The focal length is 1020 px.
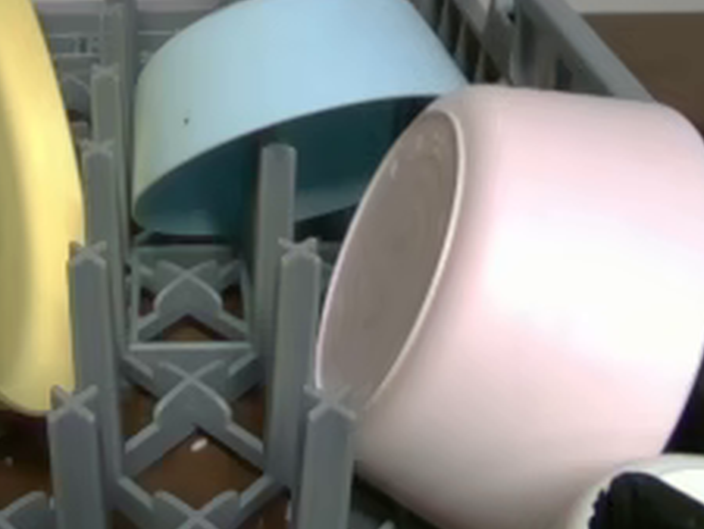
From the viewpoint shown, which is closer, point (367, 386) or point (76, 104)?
point (367, 386)

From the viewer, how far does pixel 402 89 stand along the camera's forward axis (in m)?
0.305

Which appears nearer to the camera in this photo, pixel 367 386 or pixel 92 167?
pixel 367 386

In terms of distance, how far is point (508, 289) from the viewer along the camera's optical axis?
0.729 feet

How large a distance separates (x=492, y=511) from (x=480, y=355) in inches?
1.51

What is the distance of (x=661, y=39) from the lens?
0.606 m

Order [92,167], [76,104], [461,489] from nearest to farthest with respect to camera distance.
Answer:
[461,489], [92,167], [76,104]

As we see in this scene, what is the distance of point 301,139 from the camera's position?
1.194 ft

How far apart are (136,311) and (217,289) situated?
0.032 metres

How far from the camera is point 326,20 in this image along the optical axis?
308 millimetres

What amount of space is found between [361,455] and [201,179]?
144mm

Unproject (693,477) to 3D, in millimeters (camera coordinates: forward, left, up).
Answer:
(195, -56, -36)

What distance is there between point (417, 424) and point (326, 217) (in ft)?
0.588

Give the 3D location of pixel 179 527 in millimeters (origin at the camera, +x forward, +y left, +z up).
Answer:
(280, 48, -71)

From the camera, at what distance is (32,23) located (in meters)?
0.354

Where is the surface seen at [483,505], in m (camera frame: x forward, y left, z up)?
(0.238, -0.026, -0.052)

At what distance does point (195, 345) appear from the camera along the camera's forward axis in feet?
1.129

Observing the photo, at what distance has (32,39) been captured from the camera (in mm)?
354

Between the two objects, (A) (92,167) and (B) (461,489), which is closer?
(B) (461,489)

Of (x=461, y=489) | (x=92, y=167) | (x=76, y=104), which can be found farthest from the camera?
(x=76, y=104)

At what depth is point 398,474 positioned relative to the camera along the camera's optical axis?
245mm

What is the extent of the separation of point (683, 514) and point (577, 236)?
13.3cm

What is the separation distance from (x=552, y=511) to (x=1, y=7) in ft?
0.805
